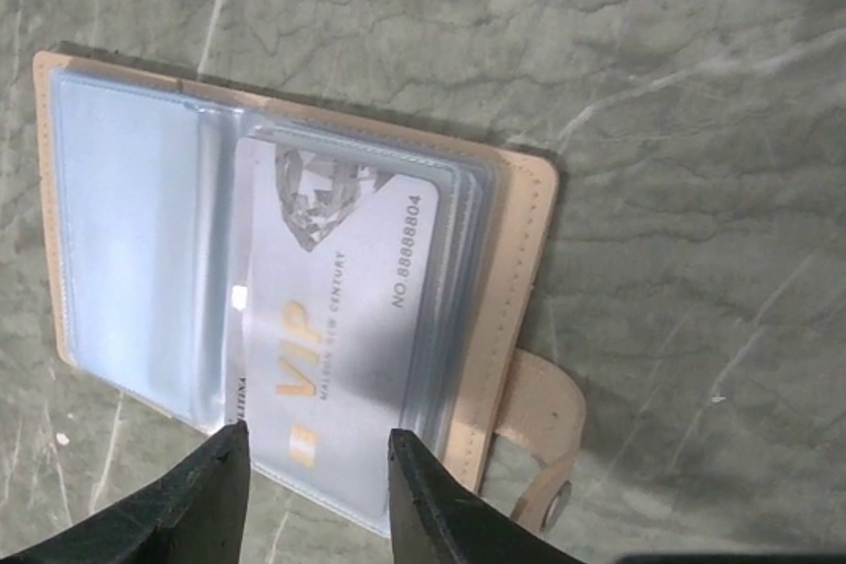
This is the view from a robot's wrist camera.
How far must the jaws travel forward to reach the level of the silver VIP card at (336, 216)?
Approximately 0.040 m
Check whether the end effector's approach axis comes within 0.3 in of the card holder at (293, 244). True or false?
False
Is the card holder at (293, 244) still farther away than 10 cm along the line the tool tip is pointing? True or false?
False
